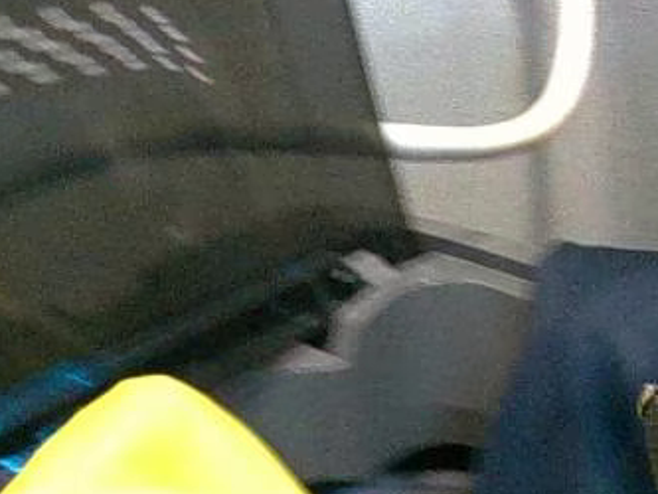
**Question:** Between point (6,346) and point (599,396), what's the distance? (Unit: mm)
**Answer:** About 244 mm.

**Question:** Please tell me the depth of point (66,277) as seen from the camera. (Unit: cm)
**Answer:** The depth is 35.0 cm.

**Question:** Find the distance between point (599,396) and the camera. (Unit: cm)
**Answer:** It's about 29.9 cm away.

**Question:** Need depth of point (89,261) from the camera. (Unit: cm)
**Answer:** I'd estimate 35.4 cm.

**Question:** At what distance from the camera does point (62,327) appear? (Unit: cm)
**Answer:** That's 35.2 cm.

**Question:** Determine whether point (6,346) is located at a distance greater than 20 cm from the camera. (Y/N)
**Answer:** Y

